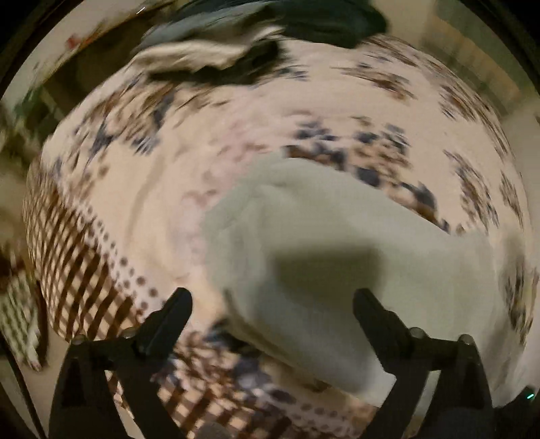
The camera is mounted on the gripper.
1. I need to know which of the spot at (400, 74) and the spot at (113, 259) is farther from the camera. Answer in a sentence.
Measured from the camera, the farther of the spot at (400, 74) and the spot at (113, 259) is the spot at (400, 74).
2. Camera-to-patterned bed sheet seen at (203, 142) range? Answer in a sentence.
Looking through the camera, the patterned bed sheet seen at (203, 142) is about 26.0cm away.
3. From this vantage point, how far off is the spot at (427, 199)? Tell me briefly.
The spot at (427, 199) lies at roughly 25.3cm from the camera.
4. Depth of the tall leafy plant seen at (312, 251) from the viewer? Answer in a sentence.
No tall leafy plant in view, so I can't say.
